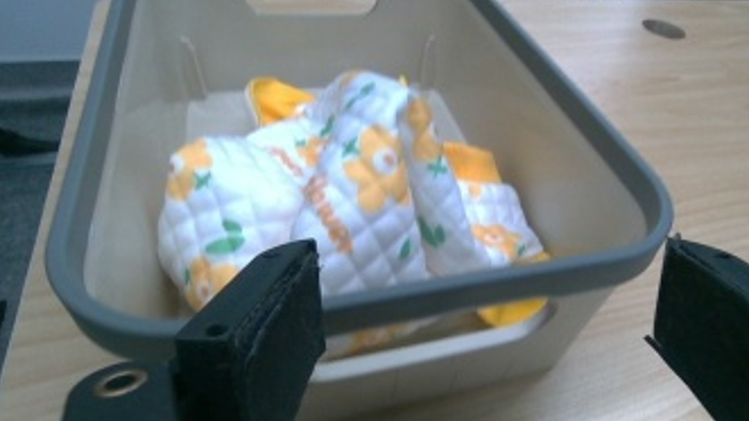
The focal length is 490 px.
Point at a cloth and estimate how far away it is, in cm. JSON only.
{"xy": [340, 177], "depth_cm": 16.0}
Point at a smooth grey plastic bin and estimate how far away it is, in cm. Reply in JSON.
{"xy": [437, 35], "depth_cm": 34.4}
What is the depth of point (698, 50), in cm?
51.2
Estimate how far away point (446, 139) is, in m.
0.333
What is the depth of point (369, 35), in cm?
34.0
